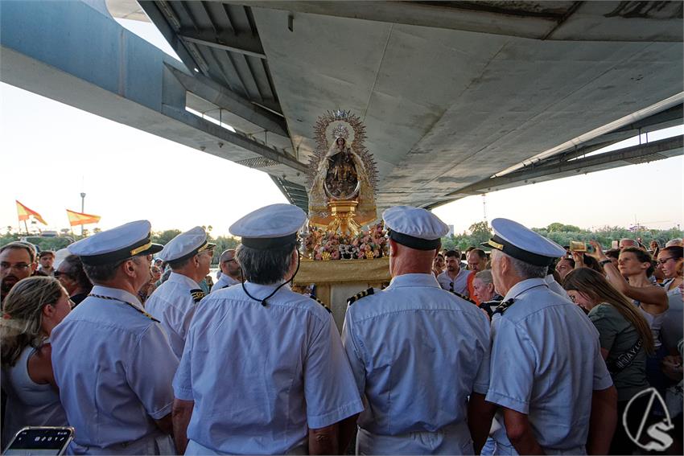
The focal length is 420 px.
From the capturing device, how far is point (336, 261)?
4.73 meters

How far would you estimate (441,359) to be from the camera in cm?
181

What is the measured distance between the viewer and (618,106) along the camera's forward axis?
302 inches

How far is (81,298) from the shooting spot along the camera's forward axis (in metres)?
2.91

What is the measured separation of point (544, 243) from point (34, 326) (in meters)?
2.50

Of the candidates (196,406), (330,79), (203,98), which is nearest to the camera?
(196,406)

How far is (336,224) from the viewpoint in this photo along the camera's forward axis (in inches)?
227

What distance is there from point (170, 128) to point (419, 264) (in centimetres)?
898

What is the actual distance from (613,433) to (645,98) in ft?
23.9

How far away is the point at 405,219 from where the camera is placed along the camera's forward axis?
202 centimetres

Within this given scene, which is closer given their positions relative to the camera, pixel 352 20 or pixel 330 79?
pixel 352 20

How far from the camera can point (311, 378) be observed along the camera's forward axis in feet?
5.53

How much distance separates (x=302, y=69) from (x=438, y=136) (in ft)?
11.9

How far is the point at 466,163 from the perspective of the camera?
1303 cm

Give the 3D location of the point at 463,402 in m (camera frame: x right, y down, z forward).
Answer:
(0.54, 0.78, 1.86)

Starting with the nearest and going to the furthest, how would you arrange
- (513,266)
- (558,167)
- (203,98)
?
(513,266) → (203,98) → (558,167)

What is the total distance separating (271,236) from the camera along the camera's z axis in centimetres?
178

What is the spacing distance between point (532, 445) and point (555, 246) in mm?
919

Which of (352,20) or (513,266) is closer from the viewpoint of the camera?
(513,266)

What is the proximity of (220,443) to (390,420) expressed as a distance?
0.72 meters

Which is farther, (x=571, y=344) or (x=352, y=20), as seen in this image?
(x=352, y=20)

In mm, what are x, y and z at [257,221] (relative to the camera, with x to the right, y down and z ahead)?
(-370, -28, 1827)

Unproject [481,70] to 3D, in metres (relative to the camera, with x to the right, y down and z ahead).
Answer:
(2.06, -2.33, 6.18)
